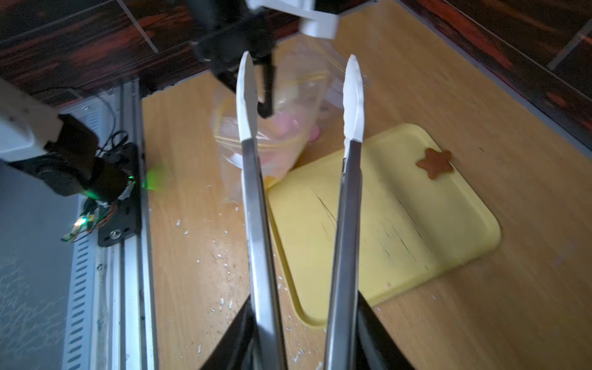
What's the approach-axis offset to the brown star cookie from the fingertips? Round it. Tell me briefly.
Something like 0.26 metres.
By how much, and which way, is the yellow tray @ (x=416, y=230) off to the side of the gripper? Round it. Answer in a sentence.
It comes to 0.17 metres right.
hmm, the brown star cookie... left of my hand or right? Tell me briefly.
Right, as far as I can tell.
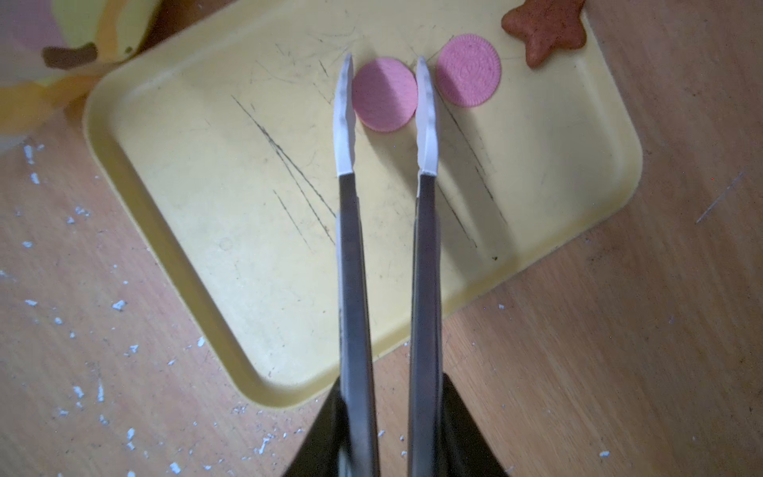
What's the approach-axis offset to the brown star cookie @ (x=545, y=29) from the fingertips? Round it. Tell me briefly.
Something like 0.14 metres.
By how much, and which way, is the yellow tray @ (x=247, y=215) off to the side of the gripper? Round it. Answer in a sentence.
It comes to 0.09 metres left.
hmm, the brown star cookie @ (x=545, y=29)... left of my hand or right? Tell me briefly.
Right, as far as I can tell.
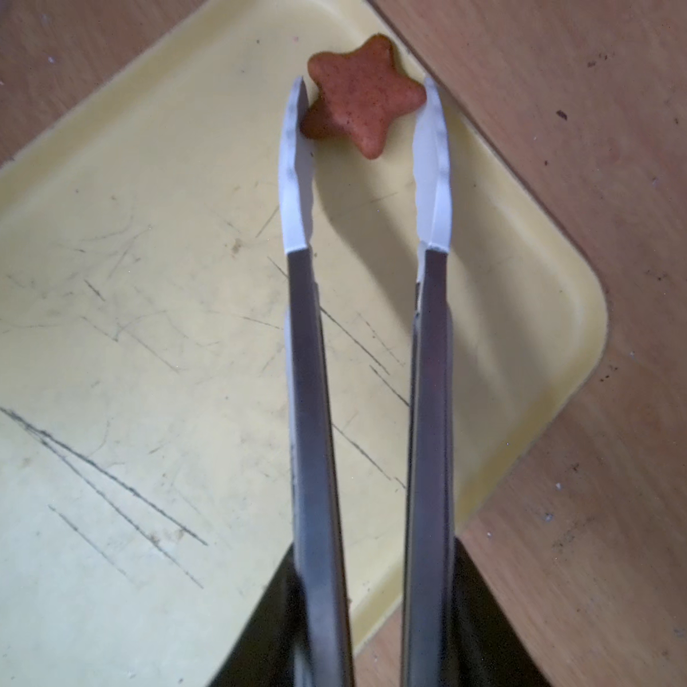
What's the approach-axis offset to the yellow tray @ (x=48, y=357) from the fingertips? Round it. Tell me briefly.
Something like 0.07 metres.
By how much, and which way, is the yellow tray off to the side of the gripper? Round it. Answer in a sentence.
It comes to 0.13 metres left.
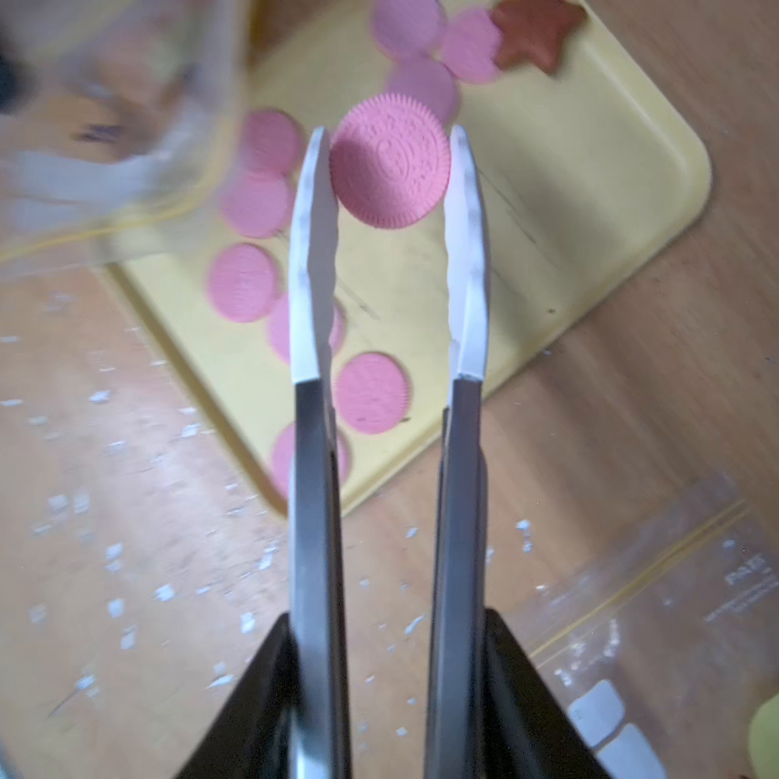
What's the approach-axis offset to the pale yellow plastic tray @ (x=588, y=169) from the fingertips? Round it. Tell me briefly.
Something like 0.22 metres.
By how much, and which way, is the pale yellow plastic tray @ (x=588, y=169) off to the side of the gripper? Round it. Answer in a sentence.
It comes to 0.12 metres right.
